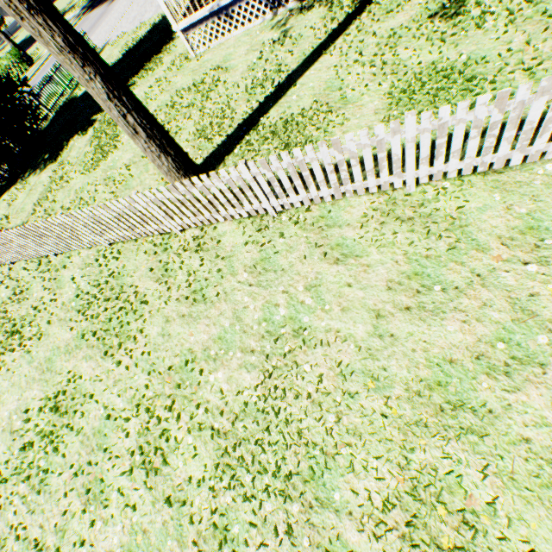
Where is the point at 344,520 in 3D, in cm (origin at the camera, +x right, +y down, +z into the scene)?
(77, 276, 312)

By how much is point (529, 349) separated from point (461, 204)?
2191mm

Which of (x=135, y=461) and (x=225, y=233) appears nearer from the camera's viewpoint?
(x=135, y=461)

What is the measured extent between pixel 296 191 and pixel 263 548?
5603 millimetres

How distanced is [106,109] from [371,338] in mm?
6420

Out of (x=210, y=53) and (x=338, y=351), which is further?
(x=210, y=53)

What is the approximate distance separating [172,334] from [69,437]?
2.73 meters

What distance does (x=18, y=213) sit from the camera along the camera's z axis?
1173cm

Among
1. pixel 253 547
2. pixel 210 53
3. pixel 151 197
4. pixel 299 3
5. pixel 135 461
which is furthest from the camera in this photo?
pixel 210 53

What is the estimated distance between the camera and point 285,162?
172 inches

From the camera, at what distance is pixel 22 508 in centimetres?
494

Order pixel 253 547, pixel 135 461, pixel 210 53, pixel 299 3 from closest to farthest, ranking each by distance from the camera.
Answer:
pixel 253 547 < pixel 135 461 < pixel 299 3 < pixel 210 53

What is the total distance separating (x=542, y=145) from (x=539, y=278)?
1803 millimetres

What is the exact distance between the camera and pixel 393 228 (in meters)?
4.47

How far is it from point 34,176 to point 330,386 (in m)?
16.5

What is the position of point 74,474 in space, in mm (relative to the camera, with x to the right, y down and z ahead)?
(-3466, 3421, 4750)

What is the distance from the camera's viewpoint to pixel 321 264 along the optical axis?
15.5ft

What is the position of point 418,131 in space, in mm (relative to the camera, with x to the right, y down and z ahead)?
(1916, -1939, 3705)

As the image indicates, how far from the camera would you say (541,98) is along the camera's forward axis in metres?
3.16

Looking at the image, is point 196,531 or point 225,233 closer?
point 196,531

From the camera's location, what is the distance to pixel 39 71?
2722cm

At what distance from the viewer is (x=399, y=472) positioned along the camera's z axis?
10.2 ft

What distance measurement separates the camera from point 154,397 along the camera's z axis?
15.9ft
